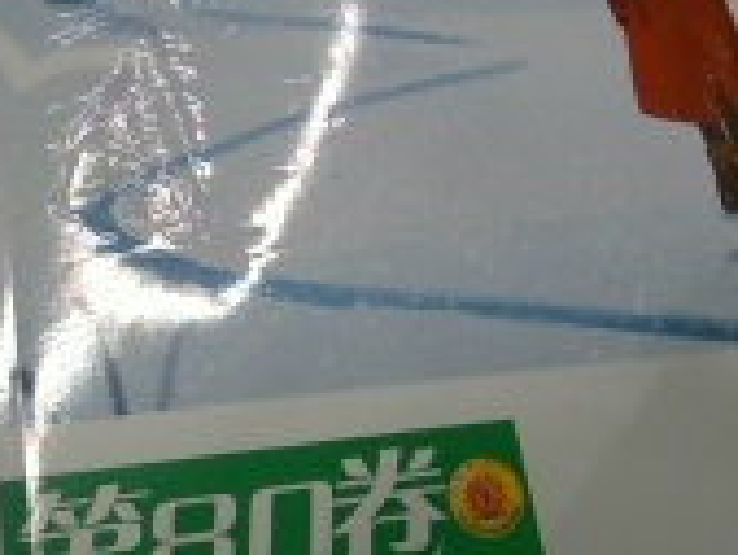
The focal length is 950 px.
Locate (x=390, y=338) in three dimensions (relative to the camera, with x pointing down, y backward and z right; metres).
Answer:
(0.006, -0.094, 0.002)

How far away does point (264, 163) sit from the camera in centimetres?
10.0

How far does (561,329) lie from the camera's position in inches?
3.90

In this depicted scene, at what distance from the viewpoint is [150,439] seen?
86mm

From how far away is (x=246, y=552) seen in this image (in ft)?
0.271

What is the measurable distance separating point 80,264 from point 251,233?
17 mm

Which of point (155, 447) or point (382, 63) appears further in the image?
point (382, 63)

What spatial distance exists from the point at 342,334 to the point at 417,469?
0.050 feet

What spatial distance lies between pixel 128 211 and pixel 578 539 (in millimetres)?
55

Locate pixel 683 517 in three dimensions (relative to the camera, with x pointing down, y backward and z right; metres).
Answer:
(0.024, -0.094, 0.031)

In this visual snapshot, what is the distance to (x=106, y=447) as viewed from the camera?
0.085 meters

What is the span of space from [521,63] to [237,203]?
39mm

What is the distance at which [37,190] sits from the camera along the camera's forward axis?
0.094 meters

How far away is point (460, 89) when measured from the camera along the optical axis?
0.109 meters

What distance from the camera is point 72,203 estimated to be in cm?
9.5

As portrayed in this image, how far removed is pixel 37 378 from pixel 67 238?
0.015 meters

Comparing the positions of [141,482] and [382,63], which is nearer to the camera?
[141,482]

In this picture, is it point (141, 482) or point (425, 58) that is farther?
point (425, 58)

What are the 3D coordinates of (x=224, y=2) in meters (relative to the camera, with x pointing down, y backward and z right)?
(-0.031, -0.108, -0.016)

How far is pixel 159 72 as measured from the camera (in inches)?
4.03
